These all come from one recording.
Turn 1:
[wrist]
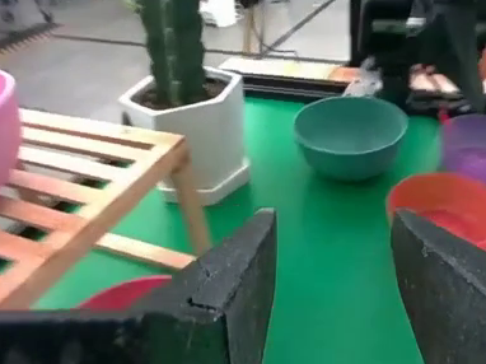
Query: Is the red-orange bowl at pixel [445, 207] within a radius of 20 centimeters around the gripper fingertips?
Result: Nope.
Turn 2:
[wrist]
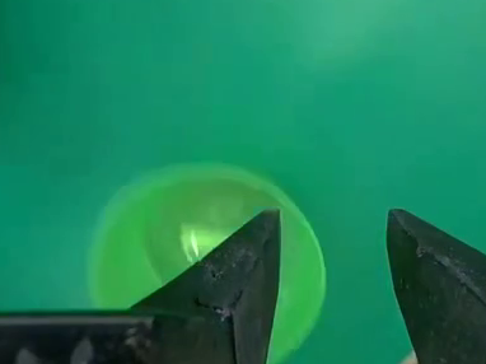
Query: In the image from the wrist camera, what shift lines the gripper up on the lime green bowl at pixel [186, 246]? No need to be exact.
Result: Left by 8 centimeters, down by 9 centimeters.
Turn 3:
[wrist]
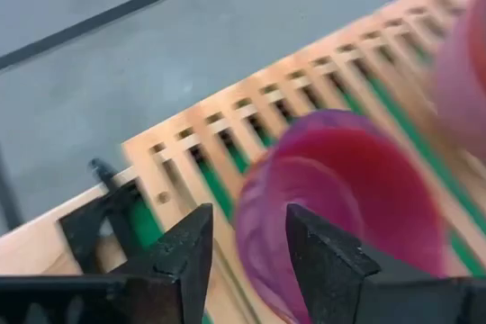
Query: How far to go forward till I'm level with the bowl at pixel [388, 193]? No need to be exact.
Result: About 7 centimeters.
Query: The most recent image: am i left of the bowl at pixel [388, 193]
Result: Yep.
